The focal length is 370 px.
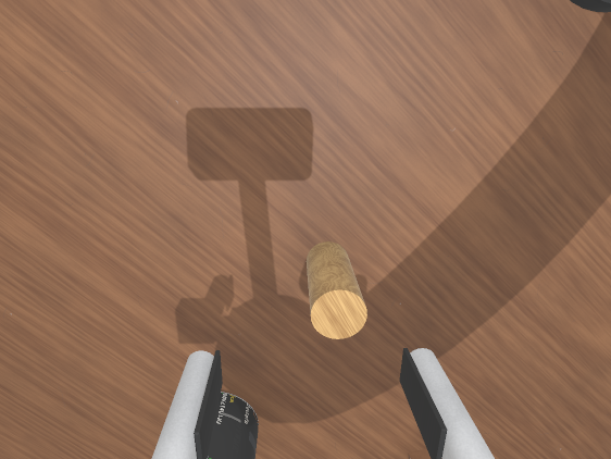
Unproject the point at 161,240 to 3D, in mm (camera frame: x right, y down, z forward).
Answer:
(-112, 9, 286)

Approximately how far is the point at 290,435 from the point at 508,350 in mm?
210

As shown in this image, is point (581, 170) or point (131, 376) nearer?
point (581, 170)

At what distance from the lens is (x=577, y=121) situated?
0.878 feet

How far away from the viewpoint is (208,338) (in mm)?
315

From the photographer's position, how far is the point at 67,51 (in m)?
0.241

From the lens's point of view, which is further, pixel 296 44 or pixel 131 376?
pixel 131 376

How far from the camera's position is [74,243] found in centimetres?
28.4

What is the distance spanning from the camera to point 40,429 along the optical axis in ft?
1.122

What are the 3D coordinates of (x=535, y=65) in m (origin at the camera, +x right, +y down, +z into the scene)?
(0.150, -0.107, 0.255)

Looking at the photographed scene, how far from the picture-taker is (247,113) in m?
0.258

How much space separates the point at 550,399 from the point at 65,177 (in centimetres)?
44.7

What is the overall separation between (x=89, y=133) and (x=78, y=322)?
0.159 metres

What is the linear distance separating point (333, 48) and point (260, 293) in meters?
0.187

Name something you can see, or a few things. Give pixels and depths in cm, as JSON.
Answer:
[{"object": "can", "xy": [229, 450], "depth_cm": 28.0}, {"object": "cylinder", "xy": [334, 293], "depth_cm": 21.6}]

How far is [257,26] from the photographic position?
0.791 feet

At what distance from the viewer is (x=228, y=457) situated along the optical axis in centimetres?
27.5
